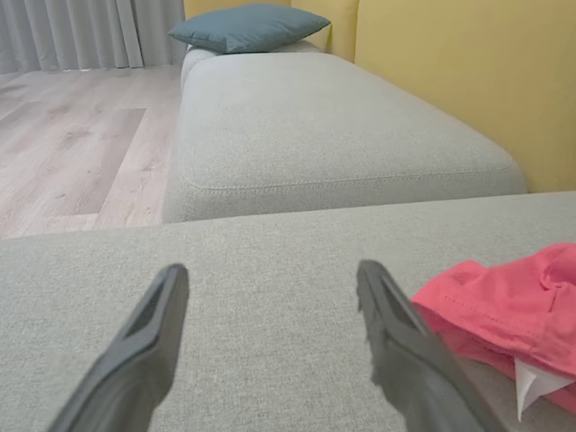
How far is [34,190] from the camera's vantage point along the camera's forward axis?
1387 millimetres

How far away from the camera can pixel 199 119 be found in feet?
2.761

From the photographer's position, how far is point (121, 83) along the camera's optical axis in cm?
292.9

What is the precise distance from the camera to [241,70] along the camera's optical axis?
1.216 meters

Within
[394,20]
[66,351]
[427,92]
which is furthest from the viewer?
[394,20]

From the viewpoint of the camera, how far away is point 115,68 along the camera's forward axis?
342.3 centimetres

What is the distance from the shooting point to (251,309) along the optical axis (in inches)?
11.83

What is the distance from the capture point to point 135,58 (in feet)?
11.406

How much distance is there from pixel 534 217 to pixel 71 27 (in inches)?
147.96

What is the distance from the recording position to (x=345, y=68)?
130.0 centimetres

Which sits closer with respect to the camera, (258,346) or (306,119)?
(258,346)

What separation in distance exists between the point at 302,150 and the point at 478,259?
36.7 centimetres

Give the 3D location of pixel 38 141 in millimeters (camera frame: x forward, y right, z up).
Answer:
(1831, -1088, 325)

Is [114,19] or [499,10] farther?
[114,19]

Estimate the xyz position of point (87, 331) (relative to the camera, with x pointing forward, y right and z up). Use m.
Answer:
(0.284, -0.137, -0.079)

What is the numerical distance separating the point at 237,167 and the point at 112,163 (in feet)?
3.777

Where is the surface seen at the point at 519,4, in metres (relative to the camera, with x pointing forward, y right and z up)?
(0.747, 0.391, 0.357)

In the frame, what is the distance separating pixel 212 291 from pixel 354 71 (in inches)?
41.97

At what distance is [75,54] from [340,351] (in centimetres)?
383.4

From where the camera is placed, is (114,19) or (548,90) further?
(114,19)

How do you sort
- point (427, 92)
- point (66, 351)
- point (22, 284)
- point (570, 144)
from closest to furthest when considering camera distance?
point (66, 351) < point (22, 284) < point (570, 144) < point (427, 92)

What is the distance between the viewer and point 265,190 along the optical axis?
0.609 metres

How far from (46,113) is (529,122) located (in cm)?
231.4
